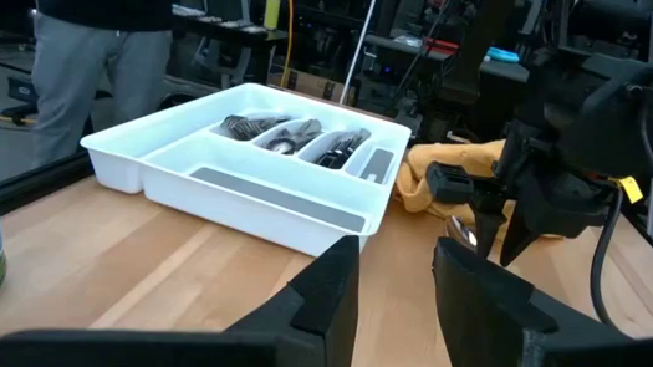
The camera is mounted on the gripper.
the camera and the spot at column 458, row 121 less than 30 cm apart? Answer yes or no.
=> no
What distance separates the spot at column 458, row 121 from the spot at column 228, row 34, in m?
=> 1.655 m
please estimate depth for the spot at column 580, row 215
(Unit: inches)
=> 11.9 in
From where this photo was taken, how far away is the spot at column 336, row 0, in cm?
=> 332.2 cm
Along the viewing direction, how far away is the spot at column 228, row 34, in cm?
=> 207.6 cm
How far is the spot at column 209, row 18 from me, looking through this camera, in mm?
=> 2195 mm
